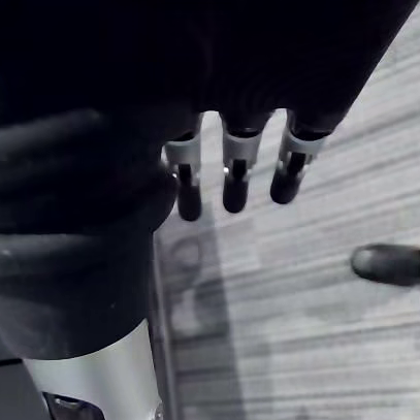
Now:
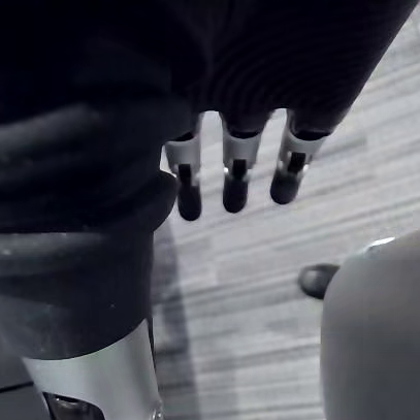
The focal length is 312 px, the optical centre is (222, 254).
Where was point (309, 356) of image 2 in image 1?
[360, 341]
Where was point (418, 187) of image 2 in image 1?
out of view
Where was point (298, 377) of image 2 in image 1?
[348, 363]
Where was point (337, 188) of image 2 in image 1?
[394, 162]
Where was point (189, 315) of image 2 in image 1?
[230, 298]
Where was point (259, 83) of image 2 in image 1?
on the gripper
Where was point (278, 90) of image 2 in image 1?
on the gripper
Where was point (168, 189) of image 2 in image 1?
on the gripper
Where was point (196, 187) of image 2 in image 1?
on the gripper
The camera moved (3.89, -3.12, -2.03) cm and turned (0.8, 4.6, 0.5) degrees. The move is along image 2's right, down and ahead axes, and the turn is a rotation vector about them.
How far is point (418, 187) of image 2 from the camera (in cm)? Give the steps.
Match in image 1: out of view, so can't triangulate
Depth ≈ 56.4 cm
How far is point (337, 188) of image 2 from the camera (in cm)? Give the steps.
Match in image 1: (394, 162)
Lens distortion: small
Without the rotation = (394, 162) rotated by (-0.8, -4.6, -0.5) degrees = (361, 169)
Disparity in x = 361 - 337 = 24 px
Pixels from centre = 361 - 222 = 139 px
Depth = (focal length * move right - pixels from centre * move ahead) / disparity = (312 * 3.89 - 139 * (-2.03)) / 24 = (1213.68 - (-282.17)) / 24 = 1495.85 / 24 = 62.3 cm
